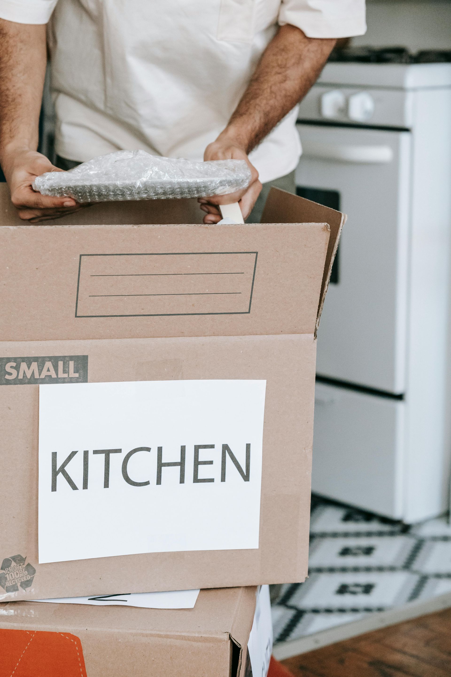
width of the white paper label near (148, 467) in scene ... 0.29 m
longest extent of the bubble wrap ... 0.28 m
camera depth of the white paper label near (148, 467) ... 1.48 m
camera-to-bubble wrap distance ... 1.44 m
